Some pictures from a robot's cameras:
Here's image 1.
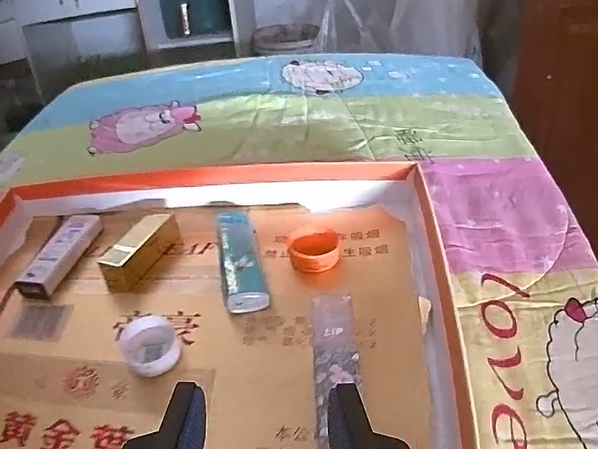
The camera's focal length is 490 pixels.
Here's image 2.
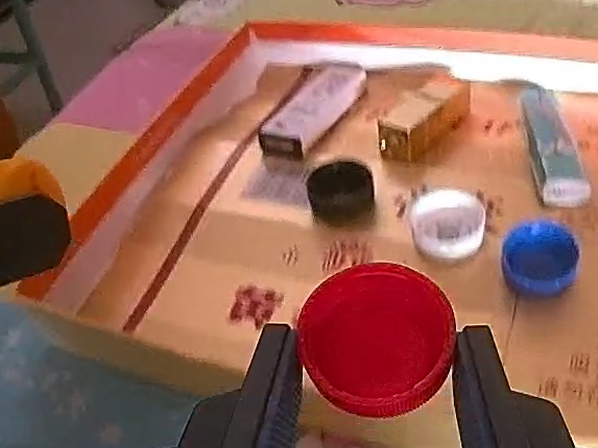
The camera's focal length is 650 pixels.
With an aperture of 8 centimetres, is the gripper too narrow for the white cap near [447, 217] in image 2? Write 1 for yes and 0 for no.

0

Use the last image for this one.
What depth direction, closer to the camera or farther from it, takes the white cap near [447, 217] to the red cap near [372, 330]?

closer

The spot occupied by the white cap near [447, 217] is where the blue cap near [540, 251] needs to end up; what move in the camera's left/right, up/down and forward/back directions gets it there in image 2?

left: 3.6 centimetres, up: 1.3 centimetres and forward: 1.3 centimetres

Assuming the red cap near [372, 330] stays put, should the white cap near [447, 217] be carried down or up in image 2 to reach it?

down

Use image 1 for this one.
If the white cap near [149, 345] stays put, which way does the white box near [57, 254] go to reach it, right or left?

right

